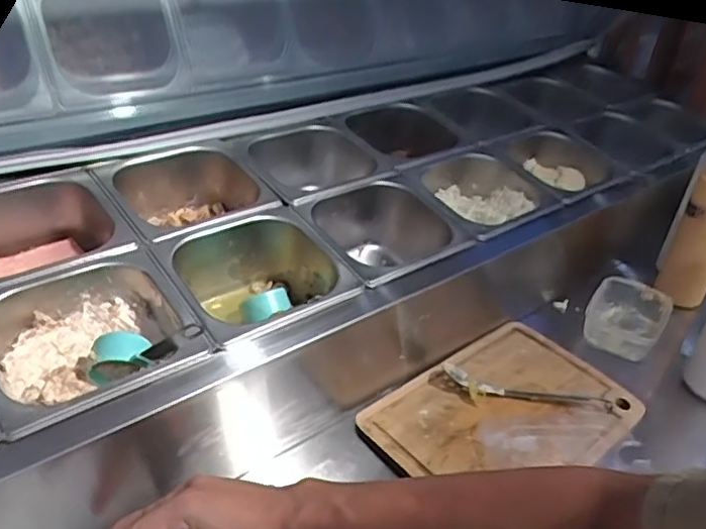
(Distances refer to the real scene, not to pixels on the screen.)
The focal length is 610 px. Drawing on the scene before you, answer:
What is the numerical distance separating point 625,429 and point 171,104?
719 millimetres

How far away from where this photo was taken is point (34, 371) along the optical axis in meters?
0.549

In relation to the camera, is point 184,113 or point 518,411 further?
point 184,113

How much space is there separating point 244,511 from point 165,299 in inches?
8.67

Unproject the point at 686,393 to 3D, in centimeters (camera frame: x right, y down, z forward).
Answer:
(41.6, 16.1, 76.2)

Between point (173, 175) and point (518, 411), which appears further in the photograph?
point (173, 175)

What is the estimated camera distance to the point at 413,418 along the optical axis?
0.671 metres

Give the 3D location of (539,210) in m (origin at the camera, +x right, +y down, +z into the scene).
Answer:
(0.249, -0.072, 0.812)

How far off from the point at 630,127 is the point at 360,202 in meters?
0.666

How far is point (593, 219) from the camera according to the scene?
2.898 ft

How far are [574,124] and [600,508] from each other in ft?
2.900

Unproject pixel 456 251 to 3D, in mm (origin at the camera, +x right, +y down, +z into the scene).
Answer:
(120, -15, 710)

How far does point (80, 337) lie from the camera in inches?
23.00

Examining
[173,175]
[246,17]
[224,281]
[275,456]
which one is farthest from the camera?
[246,17]

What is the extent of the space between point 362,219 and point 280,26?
1.149 feet

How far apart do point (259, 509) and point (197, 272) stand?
29.8 centimetres

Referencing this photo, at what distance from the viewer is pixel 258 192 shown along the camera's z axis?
0.757 m

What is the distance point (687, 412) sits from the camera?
76.6 cm

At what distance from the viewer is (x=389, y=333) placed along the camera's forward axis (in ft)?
2.508

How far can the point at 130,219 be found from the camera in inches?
25.76

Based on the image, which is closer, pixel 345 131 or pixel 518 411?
pixel 518 411

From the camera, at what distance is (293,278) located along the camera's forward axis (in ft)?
2.364

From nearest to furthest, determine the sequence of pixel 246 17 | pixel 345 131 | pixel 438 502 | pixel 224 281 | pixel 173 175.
pixel 438 502, pixel 224 281, pixel 173 175, pixel 345 131, pixel 246 17
